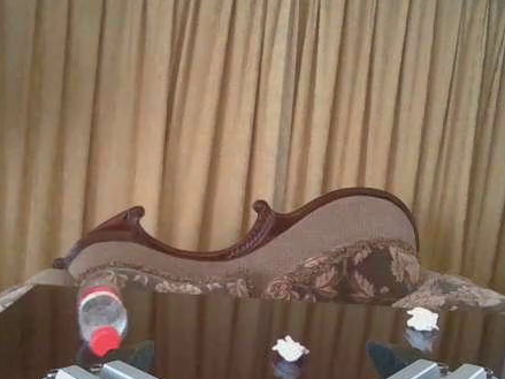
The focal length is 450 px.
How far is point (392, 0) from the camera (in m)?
2.605
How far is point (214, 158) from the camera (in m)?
2.554
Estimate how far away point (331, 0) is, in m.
2.532
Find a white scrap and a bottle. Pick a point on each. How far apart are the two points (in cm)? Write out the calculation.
White scrap: at (290, 349), depth ≈ 60.4 cm
Bottle: at (102, 315), depth ≈ 58.3 cm
Offset in the image plane ≈ 24.9 cm
Depth offset = 60.4 − 58.3 = 2.1 cm
Distance = √(offset in the image plane² + depth offset²) = √(24.9² + 2.1²) = 25.0 cm
